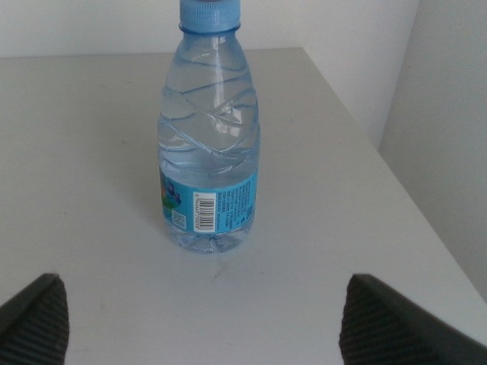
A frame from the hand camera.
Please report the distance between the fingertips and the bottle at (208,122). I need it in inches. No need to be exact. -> Around 6 in
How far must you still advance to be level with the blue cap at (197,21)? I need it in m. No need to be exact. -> Around 0.15 m
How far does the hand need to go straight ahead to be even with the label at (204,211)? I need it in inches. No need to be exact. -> Around 6 in
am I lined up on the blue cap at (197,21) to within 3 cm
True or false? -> False
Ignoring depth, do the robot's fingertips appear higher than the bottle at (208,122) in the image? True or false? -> False
